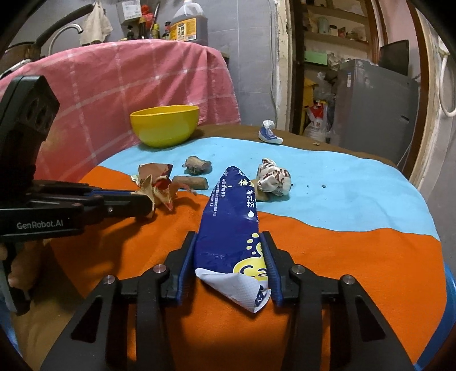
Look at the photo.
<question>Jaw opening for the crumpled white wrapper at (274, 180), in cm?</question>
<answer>About 2.8 cm across.</answer>
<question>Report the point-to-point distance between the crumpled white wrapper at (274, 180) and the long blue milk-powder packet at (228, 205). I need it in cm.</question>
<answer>Looks like 5.4 cm.</answer>
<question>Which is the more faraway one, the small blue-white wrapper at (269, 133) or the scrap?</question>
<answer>The small blue-white wrapper is further.</answer>
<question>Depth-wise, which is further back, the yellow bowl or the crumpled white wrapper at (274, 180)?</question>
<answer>The yellow bowl, it's more distant.</answer>
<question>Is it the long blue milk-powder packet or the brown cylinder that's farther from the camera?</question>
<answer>The brown cylinder is further away.</answer>
